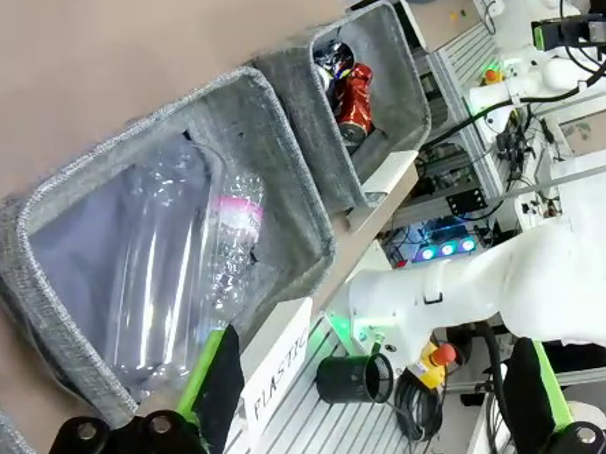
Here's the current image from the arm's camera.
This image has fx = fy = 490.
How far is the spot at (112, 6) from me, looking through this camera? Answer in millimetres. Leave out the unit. 479
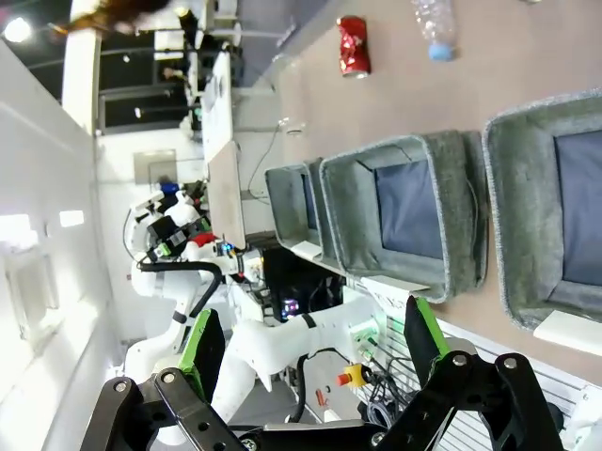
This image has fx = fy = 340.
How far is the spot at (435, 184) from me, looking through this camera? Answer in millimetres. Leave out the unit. 363
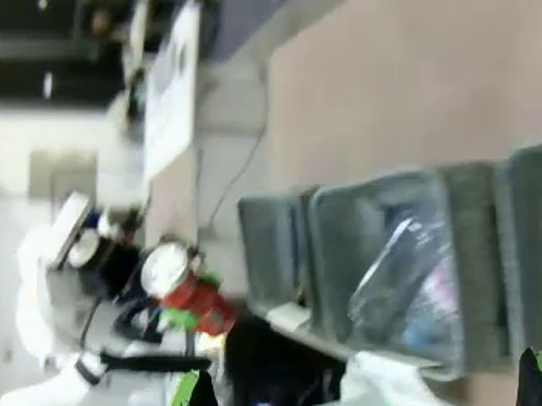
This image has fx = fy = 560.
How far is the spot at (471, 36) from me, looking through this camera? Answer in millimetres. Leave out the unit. 582
